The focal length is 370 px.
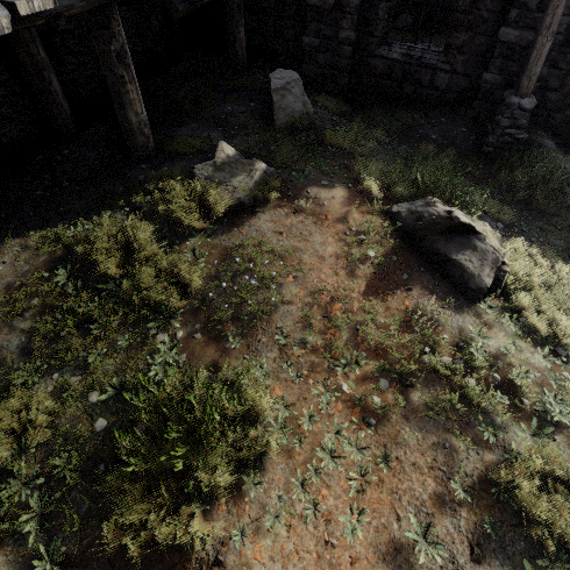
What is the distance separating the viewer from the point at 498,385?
150 inches

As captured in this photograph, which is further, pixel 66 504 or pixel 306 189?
pixel 306 189

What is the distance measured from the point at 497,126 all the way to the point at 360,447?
7.79 m

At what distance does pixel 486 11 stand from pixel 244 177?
7.49 m

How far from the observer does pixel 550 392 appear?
3.76 metres

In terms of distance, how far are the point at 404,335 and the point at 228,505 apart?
2.42 m

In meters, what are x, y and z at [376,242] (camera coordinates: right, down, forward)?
(1.29, -0.61, 5.14)

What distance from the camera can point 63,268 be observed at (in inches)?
197

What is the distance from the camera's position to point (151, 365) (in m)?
4.12

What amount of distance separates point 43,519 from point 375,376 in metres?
3.15

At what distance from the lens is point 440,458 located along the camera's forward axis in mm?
3425

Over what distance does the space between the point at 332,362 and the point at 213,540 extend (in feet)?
6.10

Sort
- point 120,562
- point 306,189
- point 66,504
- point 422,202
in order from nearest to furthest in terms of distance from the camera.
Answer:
point 120,562, point 66,504, point 422,202, point 306,189

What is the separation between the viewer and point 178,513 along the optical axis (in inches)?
130

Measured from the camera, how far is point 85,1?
452cm

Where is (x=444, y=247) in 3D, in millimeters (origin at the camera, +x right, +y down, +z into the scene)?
(2067, -496, 4678)

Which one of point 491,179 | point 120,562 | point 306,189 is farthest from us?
point 491,179

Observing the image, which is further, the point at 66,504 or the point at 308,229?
the point at 308,229

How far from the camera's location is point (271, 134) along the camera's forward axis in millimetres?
6793

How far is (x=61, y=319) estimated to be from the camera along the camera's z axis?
4.49m

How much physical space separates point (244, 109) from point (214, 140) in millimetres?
1316

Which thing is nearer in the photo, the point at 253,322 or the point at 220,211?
the point at 253,322

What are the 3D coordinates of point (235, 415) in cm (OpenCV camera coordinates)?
(-46, 124, 367)
